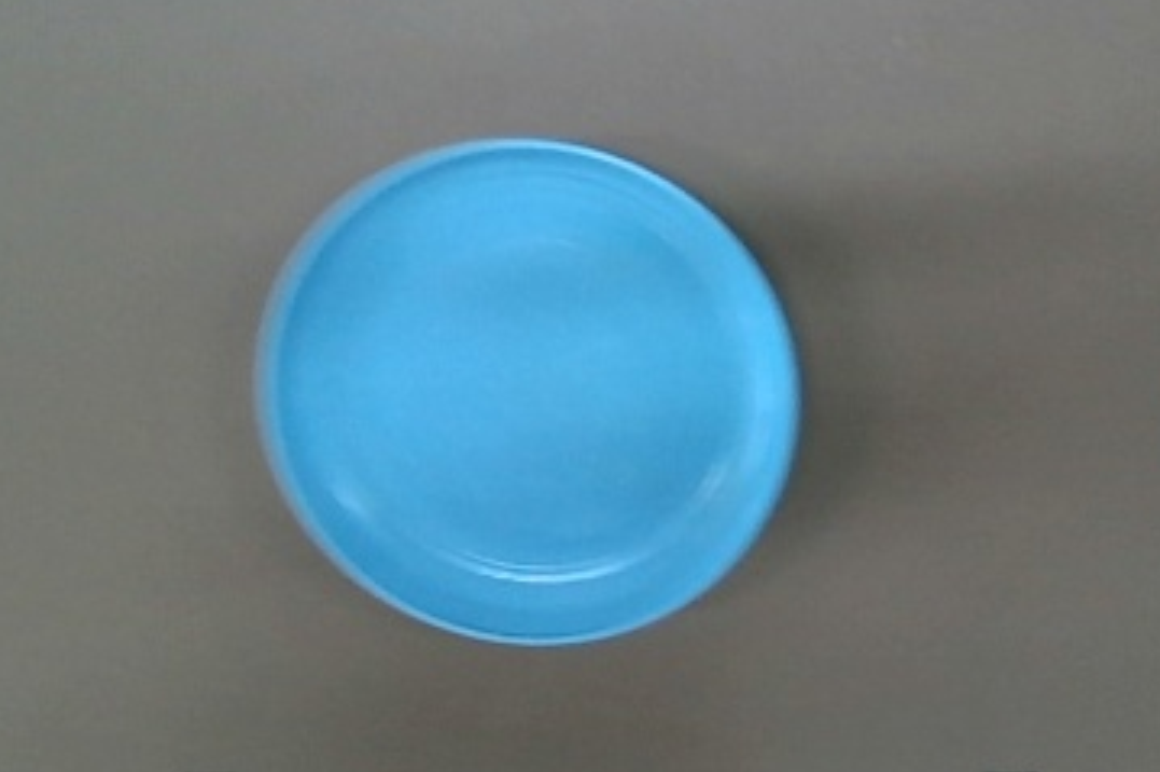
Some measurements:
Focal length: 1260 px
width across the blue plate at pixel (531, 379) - 20 centimetres
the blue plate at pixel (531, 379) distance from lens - 49 centimetres
